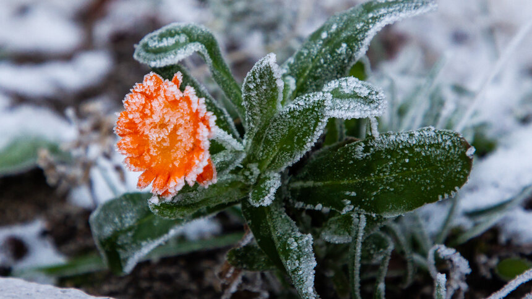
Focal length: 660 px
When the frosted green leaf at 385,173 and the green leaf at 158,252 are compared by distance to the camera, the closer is the frosted green leaf.
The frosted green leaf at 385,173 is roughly 2.5 cm across.
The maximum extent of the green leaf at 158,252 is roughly 9.9 cm.
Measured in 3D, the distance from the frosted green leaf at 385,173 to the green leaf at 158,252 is 12.0 cm.
